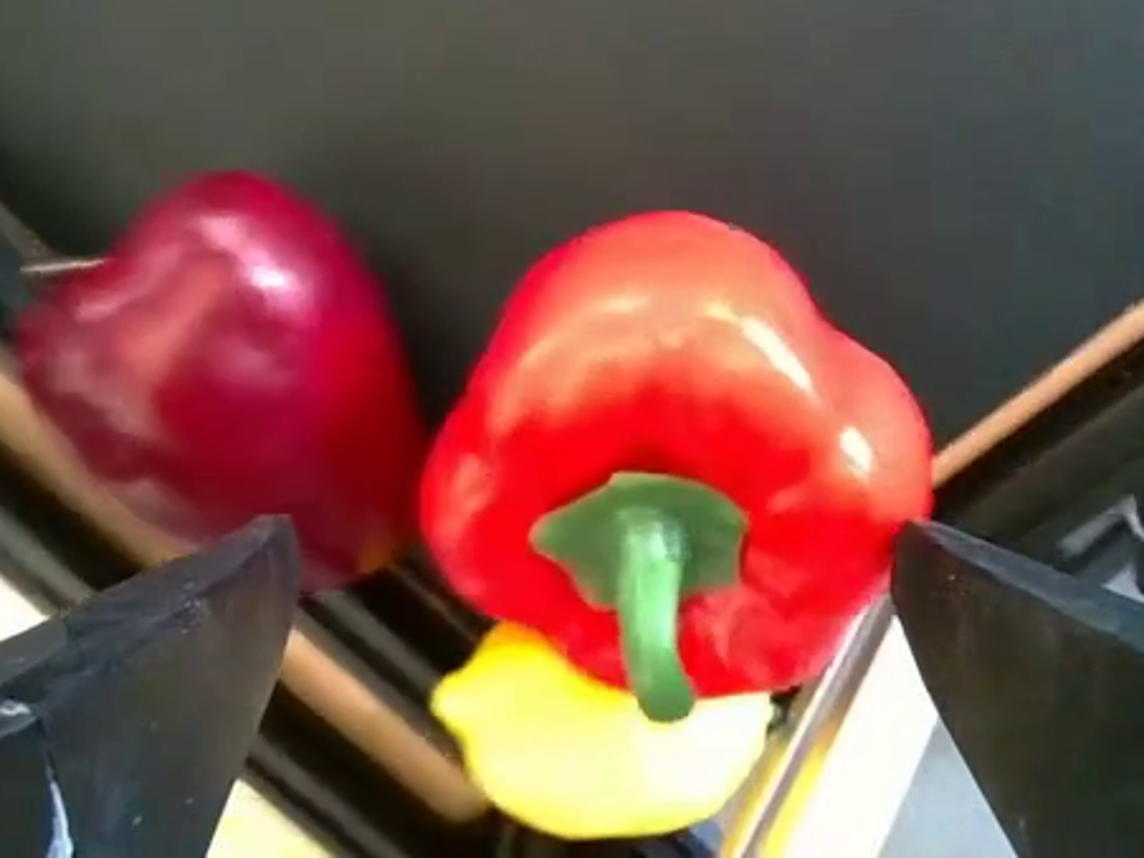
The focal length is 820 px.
**Question:** I need the width of the dark red apple at column 223, row 363.
**Answer:** 7.6 centimetres

**Question:** Estimate the camera's range to the lemon at column 601, row 737.
**Answer:** 15.6 centimetres

**Question:** Find which of the dark red apple at column 223, row 363 and the red bell pepper at column 674, row 464 lies farther from the camera.
**Answer:** the dark red apple

**Question:** Not the pixel distance, the real one: how far is the lemon at column 601, row 737 from the red bell pepper at column 674, row 464?
**Answer:** 7.5 centimetres

